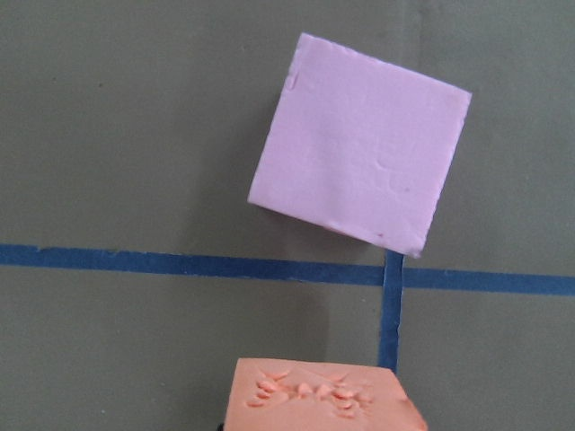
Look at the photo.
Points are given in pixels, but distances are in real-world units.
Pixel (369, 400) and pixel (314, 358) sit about 73 millimetres from each other.
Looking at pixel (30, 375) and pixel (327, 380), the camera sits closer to pixel (327, 380).
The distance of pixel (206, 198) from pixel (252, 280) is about 45 millimetres.
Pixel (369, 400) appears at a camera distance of 131 millimetres.
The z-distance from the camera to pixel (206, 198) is 196 millimetres.
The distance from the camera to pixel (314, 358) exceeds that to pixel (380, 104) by 62 millimetres.
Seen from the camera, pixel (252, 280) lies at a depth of 199 millimetres.
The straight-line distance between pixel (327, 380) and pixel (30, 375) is 145 millimetres.
